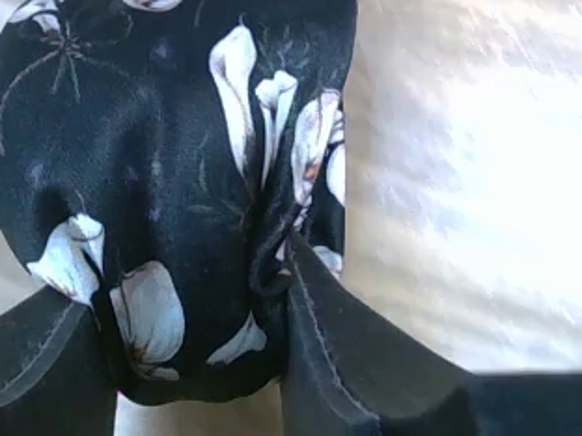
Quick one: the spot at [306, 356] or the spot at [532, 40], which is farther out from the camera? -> the spot at [532, 40]
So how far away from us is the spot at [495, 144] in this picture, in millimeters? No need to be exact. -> 154 millimeters
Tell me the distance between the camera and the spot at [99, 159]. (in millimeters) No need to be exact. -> 104 millimeters
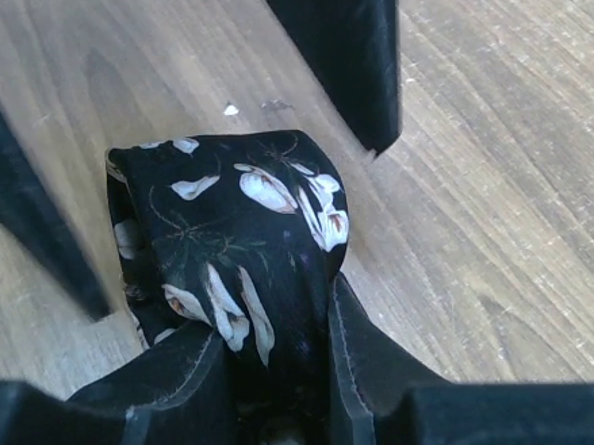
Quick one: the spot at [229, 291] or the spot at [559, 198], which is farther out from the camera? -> the spot at [559, 198]
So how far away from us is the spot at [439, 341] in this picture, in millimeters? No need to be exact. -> 160 millimeters
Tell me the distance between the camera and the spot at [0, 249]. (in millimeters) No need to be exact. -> 175 millimeters
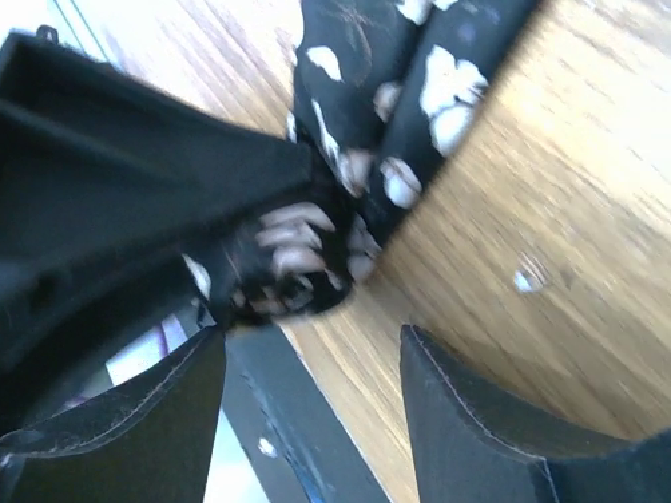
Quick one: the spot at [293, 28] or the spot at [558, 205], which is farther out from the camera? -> the spot at [293, 28]
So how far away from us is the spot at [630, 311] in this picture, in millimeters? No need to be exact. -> 94 millimeters
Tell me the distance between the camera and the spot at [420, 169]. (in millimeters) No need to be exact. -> 125 millimeters
